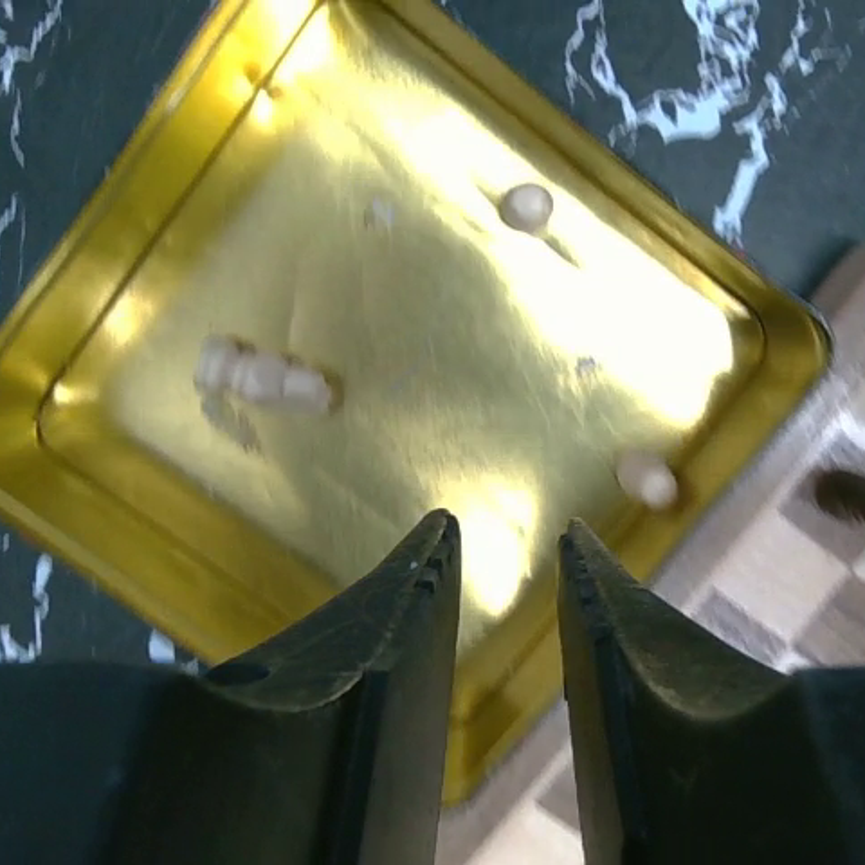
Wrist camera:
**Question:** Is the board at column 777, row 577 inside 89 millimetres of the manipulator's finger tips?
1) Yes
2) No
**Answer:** 2)

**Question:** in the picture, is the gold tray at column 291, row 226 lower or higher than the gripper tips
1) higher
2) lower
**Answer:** 1)

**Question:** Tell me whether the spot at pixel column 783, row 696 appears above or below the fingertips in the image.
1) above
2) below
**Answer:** 2)

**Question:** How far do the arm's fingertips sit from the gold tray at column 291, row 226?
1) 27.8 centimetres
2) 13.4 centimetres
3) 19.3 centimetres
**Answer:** 2)

